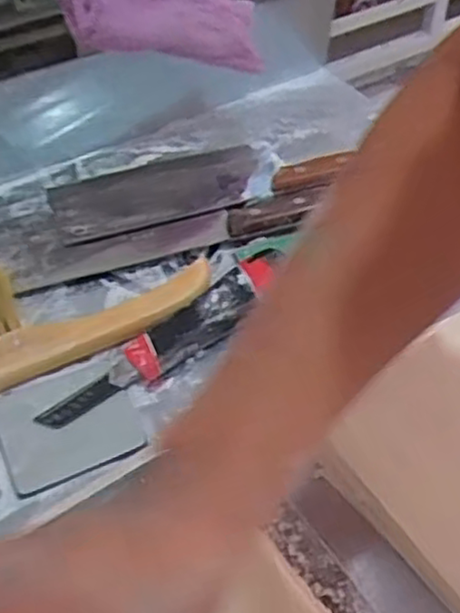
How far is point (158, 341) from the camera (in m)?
0.501
